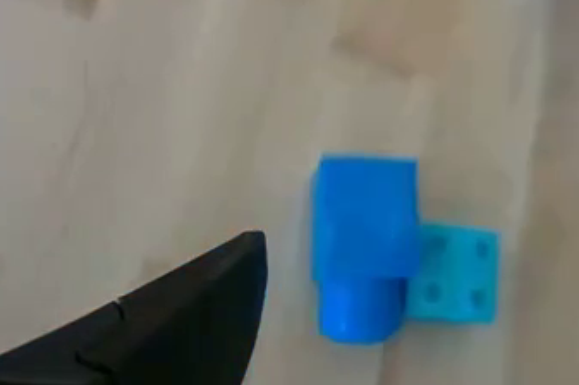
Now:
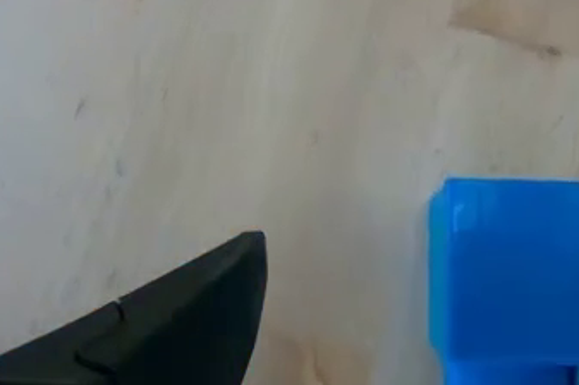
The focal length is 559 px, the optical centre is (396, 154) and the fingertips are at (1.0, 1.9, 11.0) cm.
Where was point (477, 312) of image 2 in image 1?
[342, 245]
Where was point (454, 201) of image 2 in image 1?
[326, 175]
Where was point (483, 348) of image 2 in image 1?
[348, 268]
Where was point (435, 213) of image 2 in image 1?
[314, 183]
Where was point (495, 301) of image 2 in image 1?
[354, 238]
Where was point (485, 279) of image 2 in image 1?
[347, 223]
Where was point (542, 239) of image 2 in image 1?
[385, 197]
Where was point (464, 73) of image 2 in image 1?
[342, 84]
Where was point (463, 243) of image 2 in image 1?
[332, 201]
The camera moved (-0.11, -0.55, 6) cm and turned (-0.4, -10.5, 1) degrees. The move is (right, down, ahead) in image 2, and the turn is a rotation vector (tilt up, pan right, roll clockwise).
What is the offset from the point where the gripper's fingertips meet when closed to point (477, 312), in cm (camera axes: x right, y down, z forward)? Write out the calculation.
In image 1: (342, 245)
Lens distortion: small
Corrected for the turn = (342, 245) rotated by (0.4, 10.5, -1) degrees = (446, 241)
Disparity in y = 241 − 312 = -71 px
Pixels from centre = 241 − 154 = 87 px
Depth = (focal length × move down − pixels from centre × move ahead) ÷ disparity = (559 × (-0.55) − 87 × 6) ÷ (-71) = (-307.45 − 522) ÷ (-71) = -829.45 ÷ (-71) = 11.7 cm
Right of the camera = (x − centre x) × depth ÷ focal length = (477 − 396) × 11.7 ÷ 559 = 1.7 cm
Down from the camera = (y − centre y) × depth ÷ focal length = (312 − 154) × 11.7 ÷ 559 = 3.3 cm
Offset = (right, down, depth) − fingertips = (1.7, 3.3, 11.7) − (1.0, 1.9, 11.0) = (0.7, 1.4, 0.7) cm
Between the fingers? maybe
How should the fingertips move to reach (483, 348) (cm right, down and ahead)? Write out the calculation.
In image 1: (348, 268)
Lens distortion: small
Corrected for the turn = (348, 268) rotated by (0.4, 10.5, -1) degrees = (453, 264)
Disparity in y = 264 − 348 = -84 px
Pixels from centre = 264 − 154 = 110 px
Depth = (focal length × move down − pixels from centre × move ahead) ÷ disparity = (559 × (-0.55) − 110 × 6) ÷ (-84) = (-307.45 − 660) ÷ (-84) = -967.45 ÷ (-84) = 11.5 cm
Right of the camera = (x − centre x) × depth ÷ focal length = (483 − 396) × 11.5 ÷ 559 = 1.8 cm
Down from the camera = (y − centre y) × depth ÷ focal length = (348 − 154) × 11.5 ÷ 559 = 4.0 cm
Offset = (right, down, depth) − fingertips = (1.8, 4.0, 11.5) − (1.0, 1.9, 11.0) = (0.8, 2.1, 0.5) cm
Between the fingers? no
